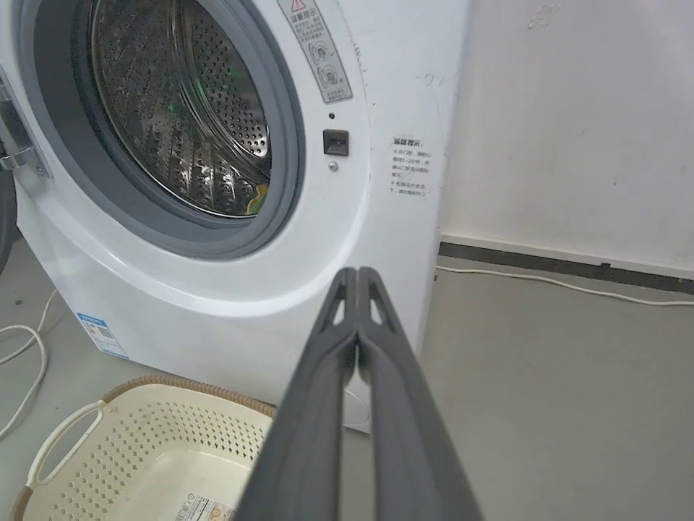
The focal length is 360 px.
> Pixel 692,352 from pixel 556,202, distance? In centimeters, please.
Approximately 40 centimeters.
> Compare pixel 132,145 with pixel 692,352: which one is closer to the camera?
That would be pixel 132,145.
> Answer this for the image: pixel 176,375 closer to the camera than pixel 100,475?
No
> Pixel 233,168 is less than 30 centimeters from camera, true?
No
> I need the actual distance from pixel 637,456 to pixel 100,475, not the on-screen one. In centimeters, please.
Straight line: 81 centimeters.
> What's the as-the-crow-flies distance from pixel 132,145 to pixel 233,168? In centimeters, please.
Looks like 16 centimeters.
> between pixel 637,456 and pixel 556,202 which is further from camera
pixel 556,202
